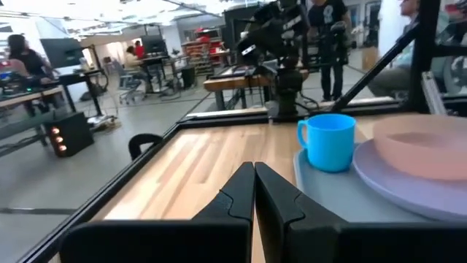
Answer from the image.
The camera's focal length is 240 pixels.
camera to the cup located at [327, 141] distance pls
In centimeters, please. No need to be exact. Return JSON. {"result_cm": 42}
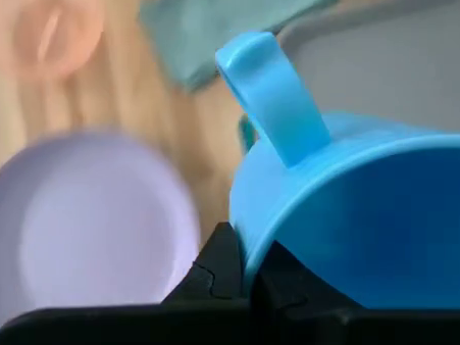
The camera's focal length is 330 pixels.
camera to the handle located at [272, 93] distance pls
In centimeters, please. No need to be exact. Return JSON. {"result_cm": 8}
